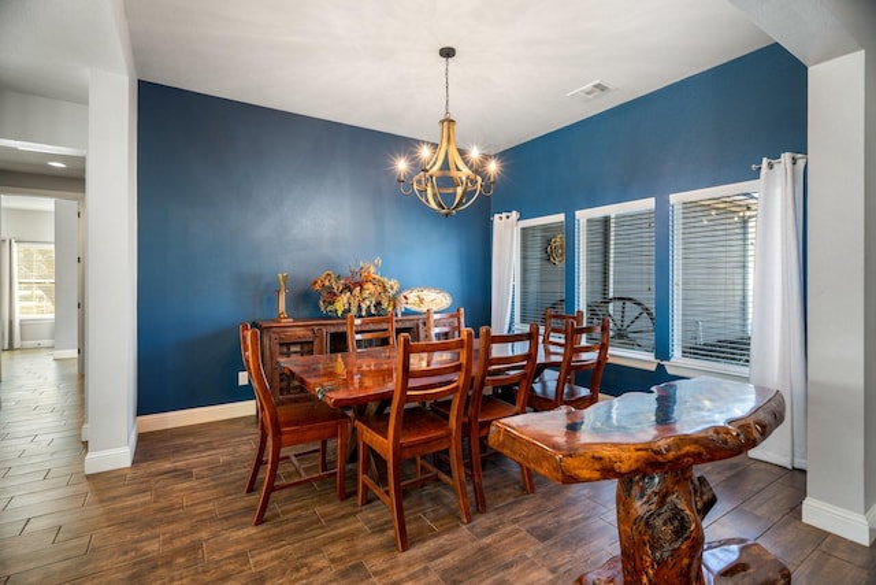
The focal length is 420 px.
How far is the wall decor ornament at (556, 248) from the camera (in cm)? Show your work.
Endpoints: (555, 234), (555, 265)
True size ≈ 35.2 cm
Apparent size = 265 - 234 = 31 px
Distance = focal length * true size / apparent size = 420 * 35.2 / 31 = 476.9 cm
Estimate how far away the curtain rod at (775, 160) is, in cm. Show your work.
Endpoints: (750, 167), (806, 155)
True size ≈ 39.7 cm
Apparent size = sqrt((806 - 750)^2 + (167 - 155)^2) = 57 px
Distance = focal length * true size / apparent size = 420 * 39.7 / 57 = 292.5 cm
